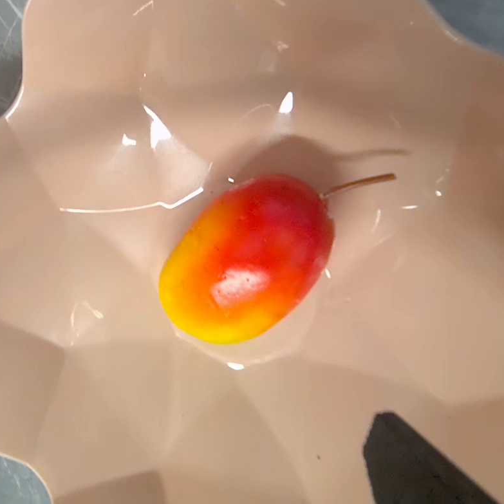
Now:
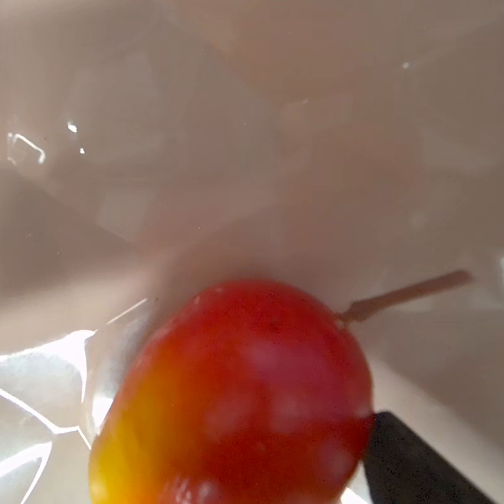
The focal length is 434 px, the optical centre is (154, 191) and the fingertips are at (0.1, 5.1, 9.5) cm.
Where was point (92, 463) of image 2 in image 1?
[165, 266]
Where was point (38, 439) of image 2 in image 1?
[125, 272]
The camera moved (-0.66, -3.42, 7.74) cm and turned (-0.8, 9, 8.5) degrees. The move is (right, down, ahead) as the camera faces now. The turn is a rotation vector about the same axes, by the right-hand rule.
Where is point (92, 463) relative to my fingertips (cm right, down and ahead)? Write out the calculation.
Same point in image 1: (165, 266)
Lens distortion: small
Without the rotation = (165, 266) rotated by (0.8, -9, -8.5) degrees = (107, 263)
Shift in y = 263 - 463 = -200 px
Pixels from centre = 263 - 191 = 72 px
Depth = (focal length · move down - pixels from centre · move ahead) / shift = (434 · (-3.42) - 72 · 7.74) / (-200) = (-1484.28 - 557.28) / (-200) = -2041.56 / (-200) = 10.2 cm
Right of the camera ≈ -1.5 cm
Down from the camera ≈ 6.0 cm
From the fingertips = (right, down, depth) - fingertips = (-1.5, 6.0, 10.2) - (0.1, 5.1, 9.5) = (-1.6, 0.9, 0.7) cm
Between the fingers? maybe
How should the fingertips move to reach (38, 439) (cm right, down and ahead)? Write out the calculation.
Same point in image 1: (125, 272)
Lens distortion: small
Without the rotation = (125, 272) rotated by (0.8, -9, -8.5) degrees = (68, 276)
Shift in y = 276 - 439 = -163 px
Pixels from centre = 276 - 191 = 85 px
Depth = (focal length · move down - pixels from centre · move ahead) / shift = (434 · (-3.42) - 85 · 7.74) / (-163) = (-1484.28 - 657.9) / (-163) = -2142.18 / (-163) = 13.1 cm
Right of the camera ≈ -3.5 cm
Down from the camera ≈ 7.0 cm
From the fingertips = (right, down, depth) - fingertips = (-3.5, 7.0, 13.1) - (0.1, 5.1, 9.5) = (-3.6, 1.9, 3.6) cm
Between the fingers? no
